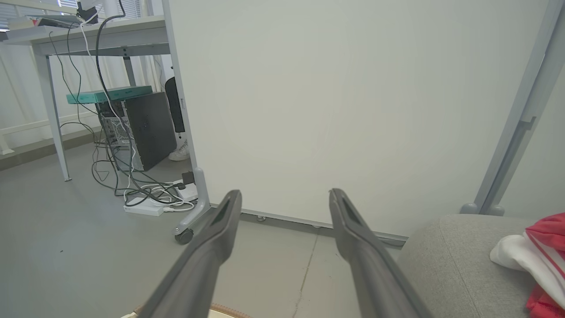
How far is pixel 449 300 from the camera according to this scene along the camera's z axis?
0.947 feet

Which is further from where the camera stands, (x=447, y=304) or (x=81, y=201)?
(x=81, y=201)

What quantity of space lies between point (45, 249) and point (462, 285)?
129.4 cm

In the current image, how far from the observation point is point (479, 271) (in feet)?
0.960

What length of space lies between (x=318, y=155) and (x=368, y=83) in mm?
255

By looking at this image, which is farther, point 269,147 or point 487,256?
point 269,147

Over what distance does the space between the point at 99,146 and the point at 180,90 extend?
1.923 m

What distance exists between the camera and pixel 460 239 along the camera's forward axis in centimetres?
35.6

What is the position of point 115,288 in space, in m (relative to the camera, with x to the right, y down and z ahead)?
(-0.521, 0.347, 0.663)

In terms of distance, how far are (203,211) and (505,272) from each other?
90.7 centimetres

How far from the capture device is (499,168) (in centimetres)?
58.6

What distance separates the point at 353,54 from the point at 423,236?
1.557 ft

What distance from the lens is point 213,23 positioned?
2.073ft

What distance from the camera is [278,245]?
0.835 metres

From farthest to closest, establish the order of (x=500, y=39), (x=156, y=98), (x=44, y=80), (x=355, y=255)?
(x=156, y=98) → (x=44, y=80) → (x=500, y=39) → (x=355, y=255)

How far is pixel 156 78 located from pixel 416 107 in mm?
3361

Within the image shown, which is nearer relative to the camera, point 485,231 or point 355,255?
point 355,255

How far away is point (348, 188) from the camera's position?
0.739 metres

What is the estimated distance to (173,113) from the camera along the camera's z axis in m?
1.558

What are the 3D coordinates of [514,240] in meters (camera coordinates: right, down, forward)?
(0.314, 0.085, 0.277)

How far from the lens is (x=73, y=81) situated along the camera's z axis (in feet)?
6.670

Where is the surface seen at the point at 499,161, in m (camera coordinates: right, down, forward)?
(0.600, -0.045, 0.578)

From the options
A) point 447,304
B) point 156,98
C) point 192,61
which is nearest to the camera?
point 447,304
